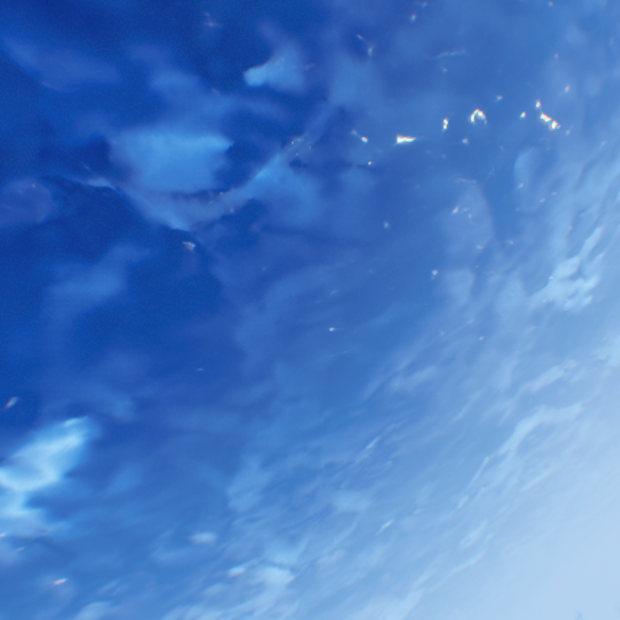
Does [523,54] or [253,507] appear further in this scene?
[253,507]

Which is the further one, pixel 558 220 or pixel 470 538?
pixel 470 538

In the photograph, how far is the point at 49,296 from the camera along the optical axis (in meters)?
7.02

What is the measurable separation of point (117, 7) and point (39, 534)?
31.2ft

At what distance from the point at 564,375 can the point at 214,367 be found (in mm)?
16676

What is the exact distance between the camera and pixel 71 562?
10.4 metres

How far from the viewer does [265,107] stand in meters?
7.08

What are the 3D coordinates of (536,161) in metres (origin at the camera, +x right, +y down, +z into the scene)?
(5.47, -3.57, 10.98)

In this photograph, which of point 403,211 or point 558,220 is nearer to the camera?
point 403,211

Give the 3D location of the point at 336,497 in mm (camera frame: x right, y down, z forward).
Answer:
(889, 6187, 15120)

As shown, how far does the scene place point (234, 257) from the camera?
8.24m

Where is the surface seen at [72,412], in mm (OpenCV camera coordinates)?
(-4175, 1822, 8305)

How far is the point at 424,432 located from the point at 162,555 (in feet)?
29.2

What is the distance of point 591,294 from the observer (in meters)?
16.7

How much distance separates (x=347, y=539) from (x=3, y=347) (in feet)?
47.6

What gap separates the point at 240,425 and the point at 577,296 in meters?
12.8

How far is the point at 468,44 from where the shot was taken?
325 inches

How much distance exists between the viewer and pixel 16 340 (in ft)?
23.4

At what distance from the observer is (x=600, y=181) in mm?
12863

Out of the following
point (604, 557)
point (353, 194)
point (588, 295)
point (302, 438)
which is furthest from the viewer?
point (604, 557)

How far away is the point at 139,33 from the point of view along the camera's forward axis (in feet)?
19.1

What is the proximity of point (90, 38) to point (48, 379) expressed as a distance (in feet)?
16.8

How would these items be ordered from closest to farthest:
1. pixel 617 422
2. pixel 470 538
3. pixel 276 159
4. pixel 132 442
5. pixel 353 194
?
pixel 276 159
pixel 353 194
pixel 132 442
pixel 470 538
pixel 617 422
